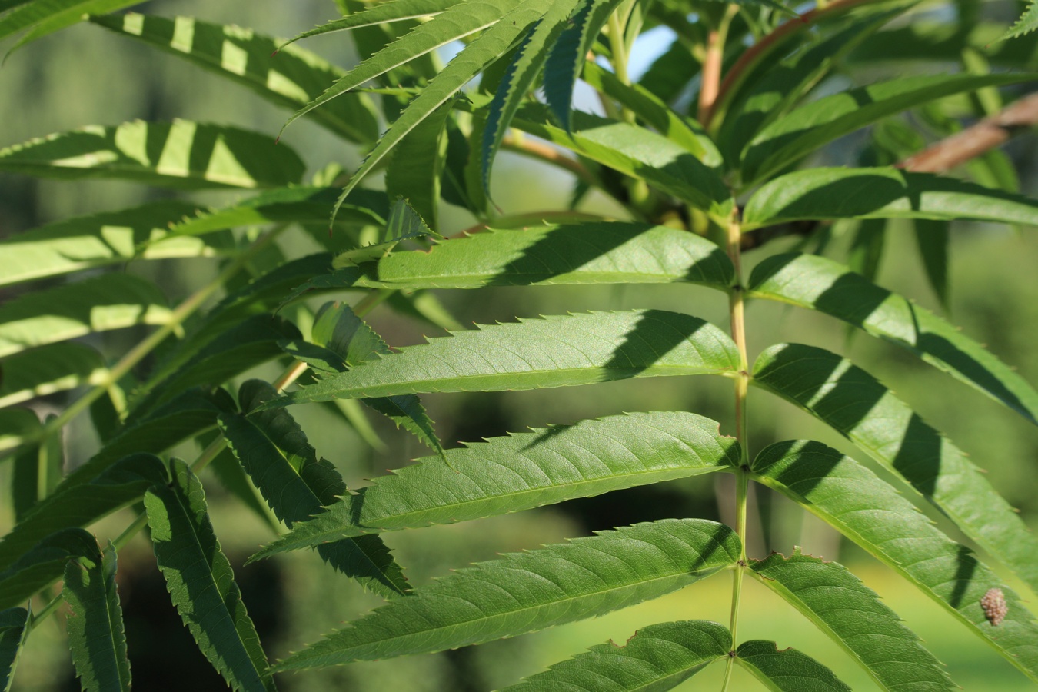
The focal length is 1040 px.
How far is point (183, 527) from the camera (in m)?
0.21
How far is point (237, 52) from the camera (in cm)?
27.9
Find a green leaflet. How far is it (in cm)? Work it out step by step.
Pixel: (523, 474)
Opposite edges: (257, 553), (735, 441)
Size in the image = sqrt((735 - 257)^2 + (553 - 441)^2) = 491 px
True size ≈ 9.3 cm
Distance from the camera = focal length * true size / size in the image = 1040 * 9.3 / 491 = 19.7 cm
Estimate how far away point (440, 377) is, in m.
0.20
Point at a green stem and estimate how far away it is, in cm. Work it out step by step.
Pixel: (154, 338)
Opposite edges: (23, 442), (284, 226)
Size in the image = sqrt((284 - 23)^2 + (442 - 226)^2) = 339 px
True size ≈ 10.5 cm
Distance from the camera = focal length * true size / size in the image = 1040 * 10.5 / 339 = 32.2 cm
